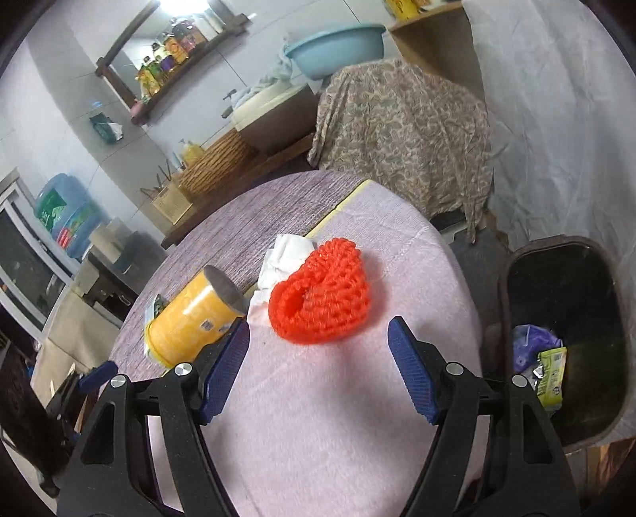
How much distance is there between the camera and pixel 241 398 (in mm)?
183

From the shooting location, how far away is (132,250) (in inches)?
32.43

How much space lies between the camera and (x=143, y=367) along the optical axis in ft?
1.02

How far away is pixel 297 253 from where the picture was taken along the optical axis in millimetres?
247

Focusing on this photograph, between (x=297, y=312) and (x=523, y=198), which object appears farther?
(x=523, y=198)

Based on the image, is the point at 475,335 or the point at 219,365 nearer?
the point at 219,365

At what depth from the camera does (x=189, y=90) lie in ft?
2.79

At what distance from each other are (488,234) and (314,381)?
100.7cm

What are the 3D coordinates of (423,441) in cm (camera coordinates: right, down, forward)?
(5.9, 10.4, 9.9)

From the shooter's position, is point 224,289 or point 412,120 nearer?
point 224,289

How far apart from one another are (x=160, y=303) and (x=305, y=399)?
0.921 feet

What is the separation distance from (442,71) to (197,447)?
1313 mm

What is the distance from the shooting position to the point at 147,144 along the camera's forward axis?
37.69 inches

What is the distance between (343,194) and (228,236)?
0.765 ft

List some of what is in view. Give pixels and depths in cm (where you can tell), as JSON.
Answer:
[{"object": "red net", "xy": [320, 296]}, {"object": "tissue", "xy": [284, 260], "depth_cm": 24.6}, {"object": "cloth-covered chair", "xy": [401, 127], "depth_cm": 59.6}, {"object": "dark trash bin", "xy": [564, 337]}]

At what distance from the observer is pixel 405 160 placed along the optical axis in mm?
662

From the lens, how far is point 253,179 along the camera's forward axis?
28.33 inches

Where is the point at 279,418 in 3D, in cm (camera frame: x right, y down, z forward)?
(-3.0, 12.2, 15.5)
